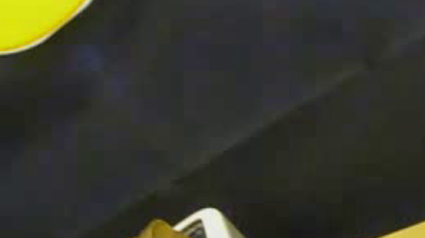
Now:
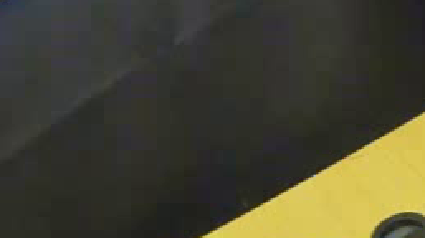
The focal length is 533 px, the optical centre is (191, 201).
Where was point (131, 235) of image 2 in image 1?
out of view
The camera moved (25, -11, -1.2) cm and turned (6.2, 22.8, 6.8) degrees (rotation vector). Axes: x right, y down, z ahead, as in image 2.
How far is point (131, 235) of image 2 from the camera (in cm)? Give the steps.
In image 1: out of view, so can't triangulate
Depth by eye ≈ 65.7 cm
